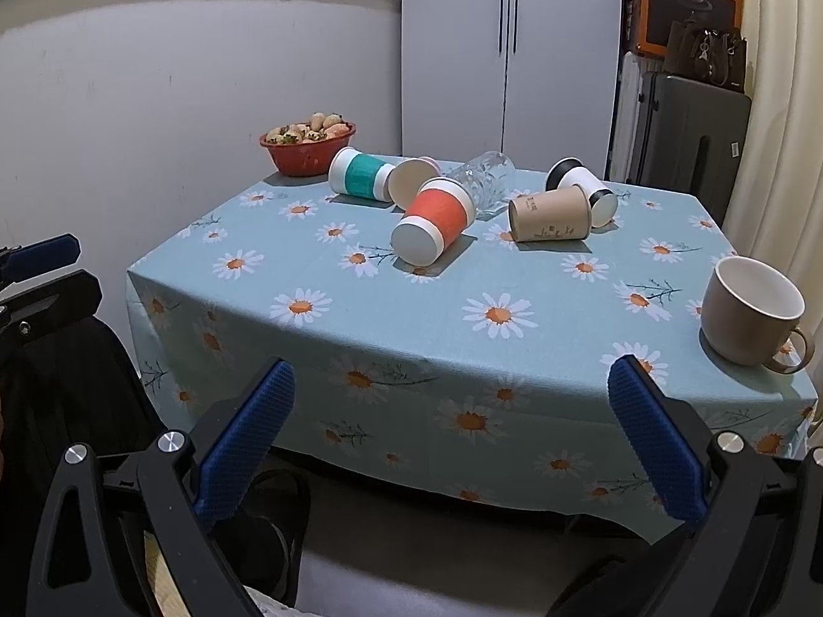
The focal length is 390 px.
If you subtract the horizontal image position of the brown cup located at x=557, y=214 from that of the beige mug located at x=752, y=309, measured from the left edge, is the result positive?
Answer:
Yes
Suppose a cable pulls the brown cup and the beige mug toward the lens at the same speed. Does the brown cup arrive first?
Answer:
No
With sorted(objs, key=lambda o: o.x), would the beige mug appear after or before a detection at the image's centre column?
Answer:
After
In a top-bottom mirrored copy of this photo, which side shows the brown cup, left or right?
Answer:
Right
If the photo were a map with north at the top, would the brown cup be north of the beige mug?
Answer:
Yes
